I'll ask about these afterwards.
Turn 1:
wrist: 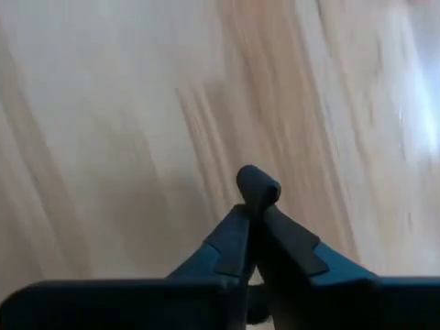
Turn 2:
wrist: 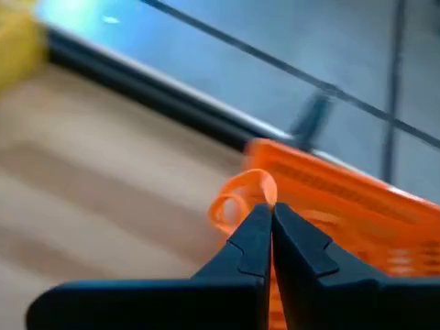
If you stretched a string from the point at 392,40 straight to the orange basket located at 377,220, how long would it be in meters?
2.507
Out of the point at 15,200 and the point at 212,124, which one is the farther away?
point at 212,124
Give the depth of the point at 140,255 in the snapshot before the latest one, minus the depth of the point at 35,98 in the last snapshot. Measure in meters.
-0.120
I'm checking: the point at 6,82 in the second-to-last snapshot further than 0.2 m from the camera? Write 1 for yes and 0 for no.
0
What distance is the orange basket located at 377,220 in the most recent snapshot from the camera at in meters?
0.217
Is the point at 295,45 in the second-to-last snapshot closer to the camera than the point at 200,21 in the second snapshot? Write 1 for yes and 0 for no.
1
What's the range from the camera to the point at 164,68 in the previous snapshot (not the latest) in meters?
0.118
